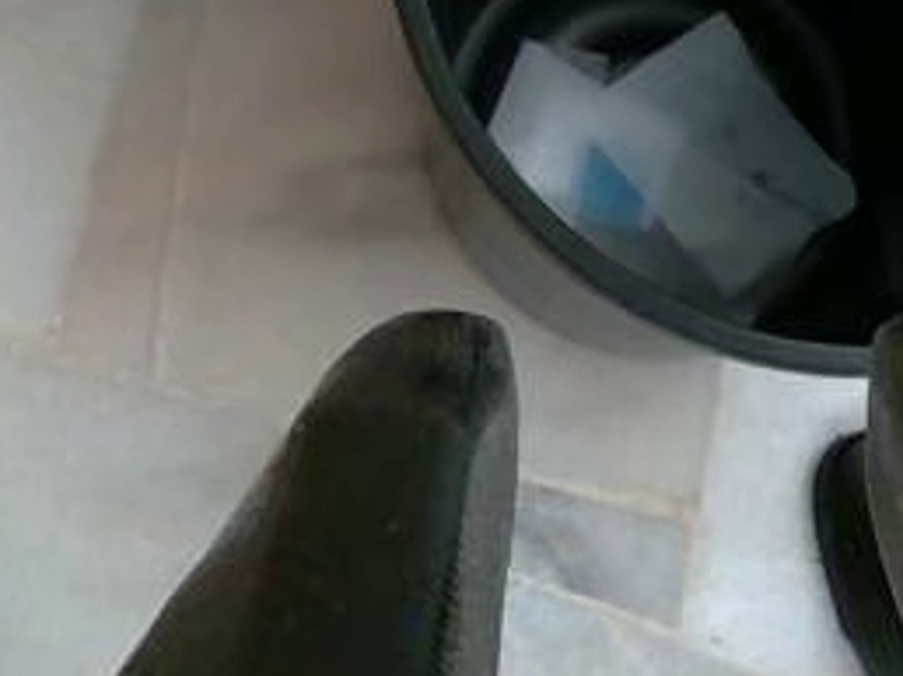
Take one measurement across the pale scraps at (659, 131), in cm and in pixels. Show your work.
Physical span: about 16.2 cm
Opposite edges: (559, 40), (800, 259)
Span in the image = sqrt((800 - 559)^2 + (259 - 40)^2) = 326 px
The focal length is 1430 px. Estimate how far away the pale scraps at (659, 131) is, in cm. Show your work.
Depth = focal length * physical span / span in the image = 1430 * 16.2 / 326 = 71.1 cm
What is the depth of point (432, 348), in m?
0.085
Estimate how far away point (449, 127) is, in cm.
42.0
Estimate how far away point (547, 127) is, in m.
0.701
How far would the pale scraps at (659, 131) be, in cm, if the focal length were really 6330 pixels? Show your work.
Depth = focal length * physical span / span in the image = 6330 * 16.2 / 326 = 314.6 cm
